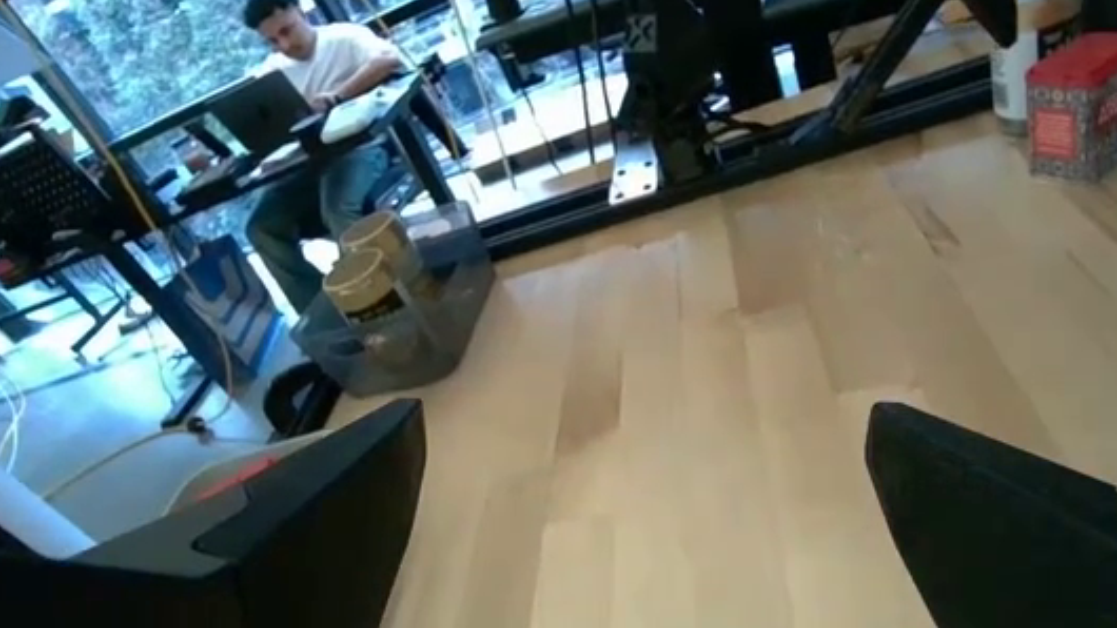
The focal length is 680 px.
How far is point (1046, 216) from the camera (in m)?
0.466
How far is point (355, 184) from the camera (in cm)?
246.4
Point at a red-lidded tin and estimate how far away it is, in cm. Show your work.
Position in the image: (1090, 83)
Edges: (1079, 177), (1090, 34)
Size in the image = √((1090 - 1079)² + (177 - 34)²) = 143 px
Physical size ≈ 9.7 cm
Depth = focal length × physical size / size in the image = 680 × 9.7 / 143 = 46.1 cm
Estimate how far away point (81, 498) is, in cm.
255.3
